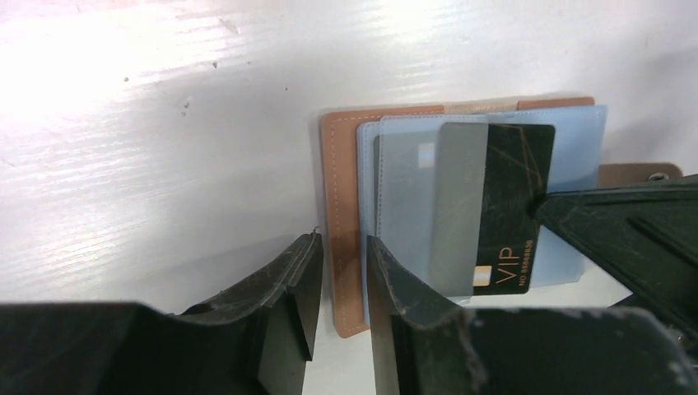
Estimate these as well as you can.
1. A person stands across from the camera looking straight at it. To that person, is the black VIP card at (x=514, y=189) on the right or left side of the wallet?
left
2. If someone pokes the left side of the wallet from the camera's perspective, does it slide farther or closer with respect to the black VIP card at (x=514, y=189)?
closer
